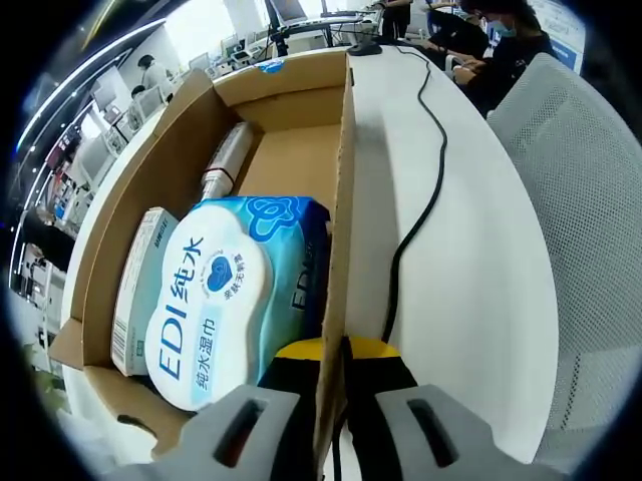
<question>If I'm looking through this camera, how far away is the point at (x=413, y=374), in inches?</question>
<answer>4.1</answer>
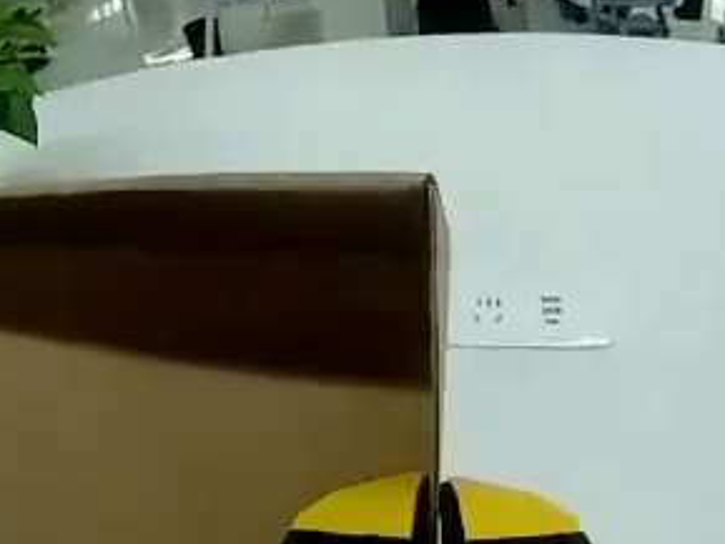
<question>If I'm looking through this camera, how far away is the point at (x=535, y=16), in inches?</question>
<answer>99.6</answer>
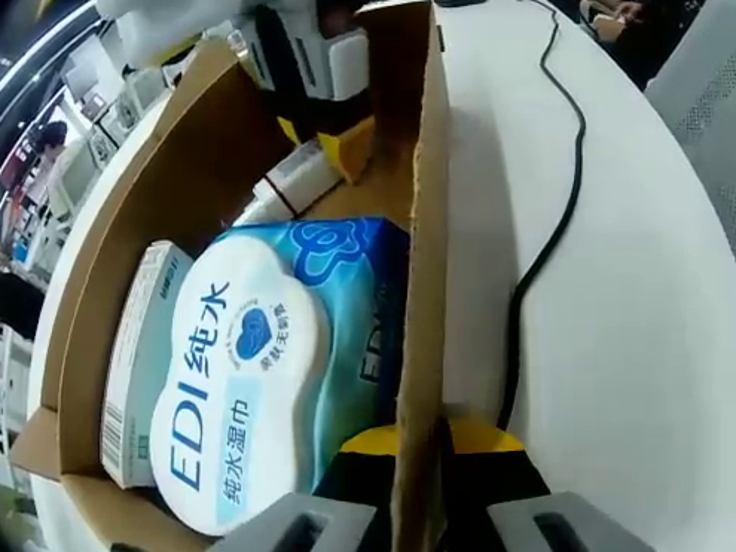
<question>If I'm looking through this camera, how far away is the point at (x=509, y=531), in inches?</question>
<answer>1.7</answer>
